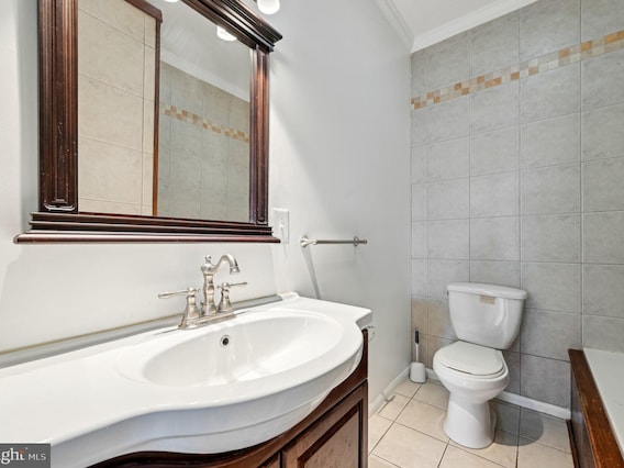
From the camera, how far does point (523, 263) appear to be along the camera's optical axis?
1.76 m

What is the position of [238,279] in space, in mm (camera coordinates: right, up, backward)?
(-255, -161, -1054)

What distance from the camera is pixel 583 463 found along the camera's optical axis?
3.74 ft

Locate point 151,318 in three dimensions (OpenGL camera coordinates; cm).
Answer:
(-44, -23, -84)

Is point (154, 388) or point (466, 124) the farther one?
point (466, 124)

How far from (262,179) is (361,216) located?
744 mm

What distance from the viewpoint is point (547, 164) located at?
169 centimetres

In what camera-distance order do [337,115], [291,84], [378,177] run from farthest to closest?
1. [378,177]
2. [337,115]
3. [291,84]

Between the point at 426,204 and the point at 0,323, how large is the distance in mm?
2151

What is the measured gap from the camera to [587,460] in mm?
1061

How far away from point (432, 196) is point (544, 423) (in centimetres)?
150

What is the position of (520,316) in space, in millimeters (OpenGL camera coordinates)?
(1200, -477, -1634)

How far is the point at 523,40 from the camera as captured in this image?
1791mm

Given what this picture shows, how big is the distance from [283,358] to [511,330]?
1.45 metres

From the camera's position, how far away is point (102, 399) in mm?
461

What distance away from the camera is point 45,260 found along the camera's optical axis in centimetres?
68

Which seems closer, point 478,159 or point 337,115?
point 337,115

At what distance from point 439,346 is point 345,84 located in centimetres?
182

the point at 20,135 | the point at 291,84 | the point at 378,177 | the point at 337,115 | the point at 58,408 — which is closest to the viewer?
the point at 58,408

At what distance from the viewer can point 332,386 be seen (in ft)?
1.90

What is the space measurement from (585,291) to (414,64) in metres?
1.90

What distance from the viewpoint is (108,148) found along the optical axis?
0.78 metres

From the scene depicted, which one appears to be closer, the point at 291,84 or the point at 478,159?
the point at 291,84
